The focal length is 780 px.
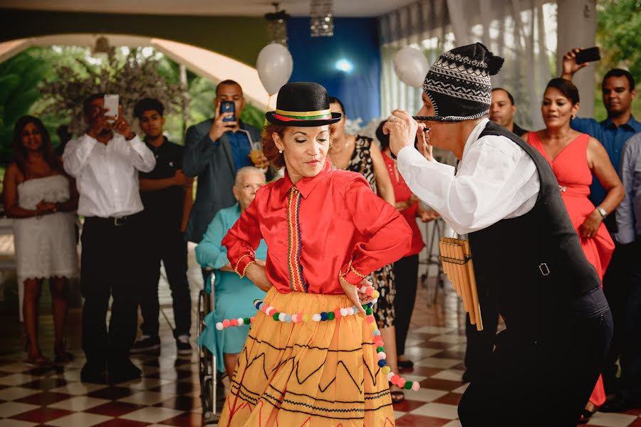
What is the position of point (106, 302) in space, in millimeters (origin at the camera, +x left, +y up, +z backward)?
(1387, -575, -5043)

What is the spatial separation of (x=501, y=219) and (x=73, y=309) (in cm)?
647

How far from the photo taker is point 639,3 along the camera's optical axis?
9227 millimetres

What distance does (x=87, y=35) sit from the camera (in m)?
9.41

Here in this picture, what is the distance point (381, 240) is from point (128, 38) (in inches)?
326

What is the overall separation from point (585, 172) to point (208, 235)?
1991 mm

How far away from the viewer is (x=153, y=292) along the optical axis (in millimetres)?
5777

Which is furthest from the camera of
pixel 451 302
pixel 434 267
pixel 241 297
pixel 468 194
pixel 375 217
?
pixel 434 267

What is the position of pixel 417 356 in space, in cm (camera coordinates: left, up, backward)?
(-69, -102, -554)

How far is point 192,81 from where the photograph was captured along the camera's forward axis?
55.2ft

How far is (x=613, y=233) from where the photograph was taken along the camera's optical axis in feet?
14.1

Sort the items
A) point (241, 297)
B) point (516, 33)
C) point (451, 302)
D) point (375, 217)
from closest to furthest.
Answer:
1. point (375, 217)
2. point (241, 297)
3. point (516, 33)
4. point (451, 302)

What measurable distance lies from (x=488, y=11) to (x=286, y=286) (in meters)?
4.55

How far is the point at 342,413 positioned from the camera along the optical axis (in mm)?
2297

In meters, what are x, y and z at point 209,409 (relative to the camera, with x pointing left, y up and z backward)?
(0.60, -1.06, -4.22)

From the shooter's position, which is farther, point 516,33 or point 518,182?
point 516,33

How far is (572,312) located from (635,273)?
246 centimetres

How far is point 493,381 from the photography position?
218cm

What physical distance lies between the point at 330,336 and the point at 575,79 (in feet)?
13.6

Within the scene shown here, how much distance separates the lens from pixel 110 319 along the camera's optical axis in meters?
5.02

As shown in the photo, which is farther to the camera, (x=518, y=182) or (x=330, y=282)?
(x=330, y=282)

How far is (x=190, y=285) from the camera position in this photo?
9781 mm

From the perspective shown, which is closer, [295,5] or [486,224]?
[486,224]
